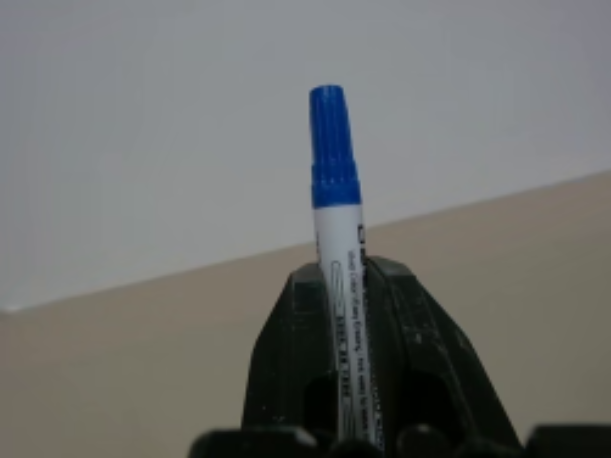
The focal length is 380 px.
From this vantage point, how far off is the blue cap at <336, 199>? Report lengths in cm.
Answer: 9.3 cm.
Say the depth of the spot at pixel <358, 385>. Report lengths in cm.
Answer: 9.0 cm.
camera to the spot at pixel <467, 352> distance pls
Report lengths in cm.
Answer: 6.4 cm.
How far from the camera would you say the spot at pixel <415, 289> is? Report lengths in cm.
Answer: 7.5 cm.
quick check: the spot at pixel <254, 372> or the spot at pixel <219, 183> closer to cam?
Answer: The spot at pixel <254, 372>.
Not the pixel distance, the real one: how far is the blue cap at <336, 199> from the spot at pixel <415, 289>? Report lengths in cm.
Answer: 3.0 cm.
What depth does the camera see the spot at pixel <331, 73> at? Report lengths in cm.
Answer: 49.4 cm.
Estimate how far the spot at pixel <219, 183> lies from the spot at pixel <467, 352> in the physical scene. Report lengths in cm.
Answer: 49.0 cm.
